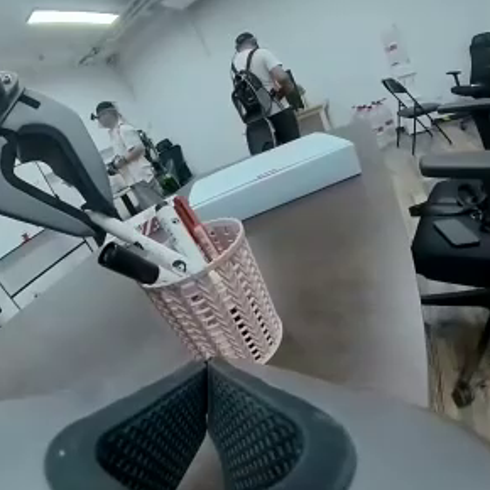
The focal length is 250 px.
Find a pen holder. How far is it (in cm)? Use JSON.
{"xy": [220, 310], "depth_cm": 15.9}
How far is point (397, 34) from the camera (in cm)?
218.5
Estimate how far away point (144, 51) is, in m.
3.899
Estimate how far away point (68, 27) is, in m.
2.809
